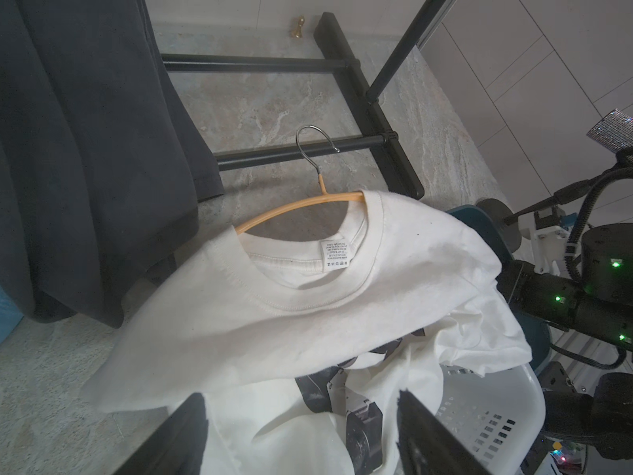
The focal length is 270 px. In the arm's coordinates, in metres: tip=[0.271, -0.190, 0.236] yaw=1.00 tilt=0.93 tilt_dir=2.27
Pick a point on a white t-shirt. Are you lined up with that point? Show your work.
White t-shirt: pixel (325, 313)
Where the gripper would land if lowered vertically: (250, 385)
Error right in the image ~ 0.060 m
Error up in the image ~ 0.049 m
Image right, in the arm's axes = (cos(yaw), sin(yaw)) = (cos(1.00), sin(1.00)) = (0.540, 0.841)
Image up, in the arm's axes = (-sin(yaw), cos(yaw)) = (-0.841, 0.540)
Move = error right * image right + error up * image up = 0.060 * (0.540, 0.841) + 0.049 * (-0.841, 0.540) = (-0.009, 0.077) m
Target = tip + move = (0.271, -0.190) + (-0.009, 0.077) = (0.262, -0.113) m
Distance to move = sqrt((-0.009)**2 + 0.077**2) = 0.078 m
Lined up (within 0.02 m)? 0.078 >= 0.02, so no
